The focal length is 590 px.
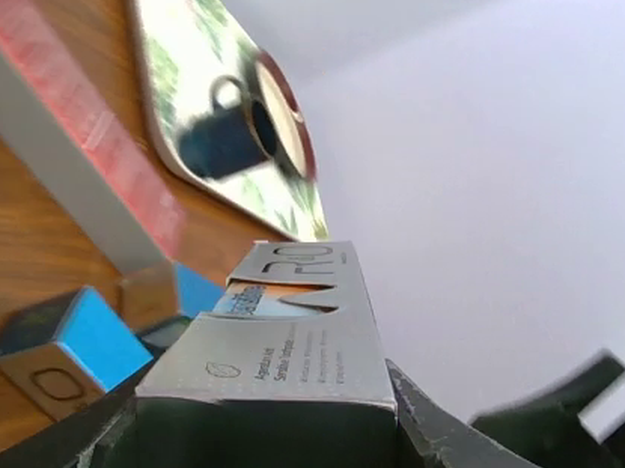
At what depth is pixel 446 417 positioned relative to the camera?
10.0cm

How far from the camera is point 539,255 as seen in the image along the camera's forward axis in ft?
2.733

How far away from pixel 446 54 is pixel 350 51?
0.154 m

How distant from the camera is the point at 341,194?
37.68 inches

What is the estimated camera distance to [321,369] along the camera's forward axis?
0.376 ft

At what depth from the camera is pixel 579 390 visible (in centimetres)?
40.1

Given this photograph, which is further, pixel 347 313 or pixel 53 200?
pixel 53 200

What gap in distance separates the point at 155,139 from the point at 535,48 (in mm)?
643

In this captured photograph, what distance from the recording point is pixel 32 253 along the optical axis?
0.337m

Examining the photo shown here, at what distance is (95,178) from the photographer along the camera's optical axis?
0.361 metres

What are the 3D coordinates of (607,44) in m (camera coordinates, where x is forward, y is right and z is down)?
(0.867, 0.428, -0.274)

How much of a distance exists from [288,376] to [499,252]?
31.17 inches

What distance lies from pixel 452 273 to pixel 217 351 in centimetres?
77.8

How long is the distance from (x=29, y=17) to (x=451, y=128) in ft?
2.265

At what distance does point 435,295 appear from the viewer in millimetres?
869

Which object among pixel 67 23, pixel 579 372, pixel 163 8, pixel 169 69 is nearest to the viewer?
pixel 579 372

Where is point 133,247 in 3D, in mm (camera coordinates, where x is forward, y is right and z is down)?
(395, -121, 9)

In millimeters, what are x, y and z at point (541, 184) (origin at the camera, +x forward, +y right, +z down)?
(855, 331, -71)

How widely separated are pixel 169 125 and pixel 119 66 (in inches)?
2.62

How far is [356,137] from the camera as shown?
3.191 ft

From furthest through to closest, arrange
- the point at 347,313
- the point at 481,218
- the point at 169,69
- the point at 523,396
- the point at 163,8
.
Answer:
the point at 481,218, the point at 523,396, the point at 163,8, the point at 169,69, the point at 347,313

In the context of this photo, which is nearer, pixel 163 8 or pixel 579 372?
pixel 579 372

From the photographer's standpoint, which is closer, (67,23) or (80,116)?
(80,116)
